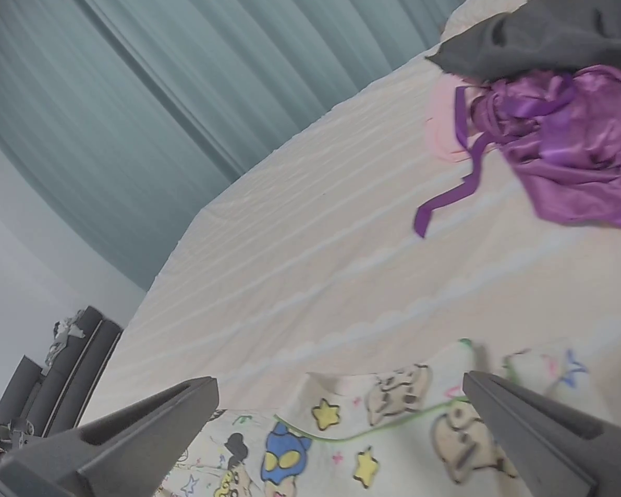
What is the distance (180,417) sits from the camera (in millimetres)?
70

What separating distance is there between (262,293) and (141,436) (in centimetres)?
32.6

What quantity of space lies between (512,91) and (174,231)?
80.62 inches

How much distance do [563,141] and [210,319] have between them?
1.660 feet

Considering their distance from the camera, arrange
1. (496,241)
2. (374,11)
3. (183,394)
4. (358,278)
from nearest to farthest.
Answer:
1. (183,394)
2. (496,241)
3. (358,278)
4. (374,11)

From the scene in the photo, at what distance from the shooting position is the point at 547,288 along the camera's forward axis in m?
0.14

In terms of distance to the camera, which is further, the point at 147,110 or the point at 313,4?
the point at 147,110

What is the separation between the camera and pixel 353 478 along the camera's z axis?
13.4 centimetres

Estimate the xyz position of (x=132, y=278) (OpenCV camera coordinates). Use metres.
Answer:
(-1.638, 0.273, 2.233)

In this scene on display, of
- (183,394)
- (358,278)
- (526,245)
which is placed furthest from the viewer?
(358,278)

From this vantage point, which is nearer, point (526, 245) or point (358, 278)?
point (526, 245)

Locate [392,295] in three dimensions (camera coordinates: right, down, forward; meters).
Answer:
(0.070, 0.041, 0.224)

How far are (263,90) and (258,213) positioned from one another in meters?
0.97

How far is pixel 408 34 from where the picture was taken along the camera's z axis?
106.0 cm

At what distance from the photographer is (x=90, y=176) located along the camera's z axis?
1.63 m

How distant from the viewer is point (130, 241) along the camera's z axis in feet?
6.48

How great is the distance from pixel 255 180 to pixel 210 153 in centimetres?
70.4

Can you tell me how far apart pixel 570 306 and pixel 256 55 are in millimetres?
1528

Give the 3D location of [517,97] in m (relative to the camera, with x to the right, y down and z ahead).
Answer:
(0.203, -0.151, 0.200)

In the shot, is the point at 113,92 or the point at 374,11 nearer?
the point at 374,11

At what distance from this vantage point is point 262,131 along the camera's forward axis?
141.8 centimetres

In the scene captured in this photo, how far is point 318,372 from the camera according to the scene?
0.709 ft

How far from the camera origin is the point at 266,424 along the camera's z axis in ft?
0.67
